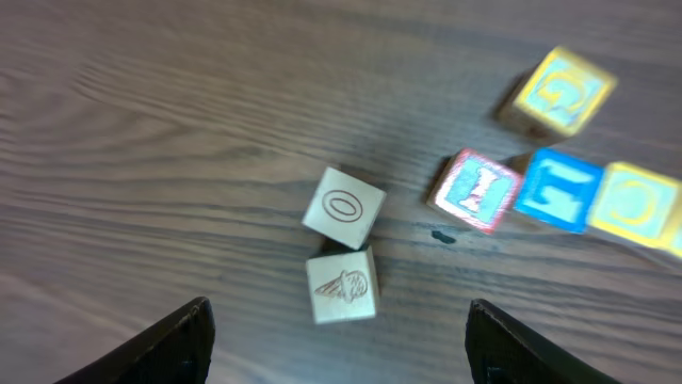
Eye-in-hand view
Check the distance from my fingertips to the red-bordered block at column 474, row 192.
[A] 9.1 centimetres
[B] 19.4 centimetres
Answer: A
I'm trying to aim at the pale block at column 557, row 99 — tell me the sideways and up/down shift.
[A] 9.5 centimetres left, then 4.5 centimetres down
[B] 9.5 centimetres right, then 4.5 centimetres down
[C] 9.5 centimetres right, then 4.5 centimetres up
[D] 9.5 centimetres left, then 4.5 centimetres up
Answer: C
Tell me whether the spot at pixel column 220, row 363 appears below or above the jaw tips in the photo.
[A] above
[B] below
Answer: B
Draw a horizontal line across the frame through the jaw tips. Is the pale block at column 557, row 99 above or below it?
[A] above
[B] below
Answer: A
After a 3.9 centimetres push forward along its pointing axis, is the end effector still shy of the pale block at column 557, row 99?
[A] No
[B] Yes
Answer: B
